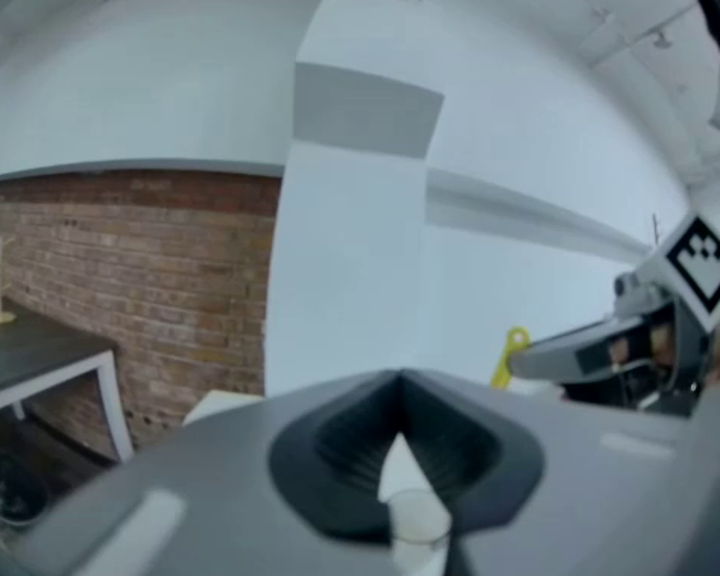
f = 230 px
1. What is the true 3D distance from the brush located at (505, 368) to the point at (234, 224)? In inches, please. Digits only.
33.5
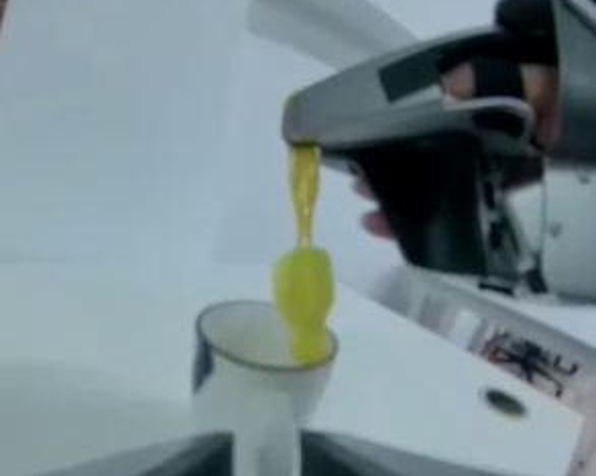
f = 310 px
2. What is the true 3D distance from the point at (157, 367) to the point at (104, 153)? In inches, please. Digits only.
15.0
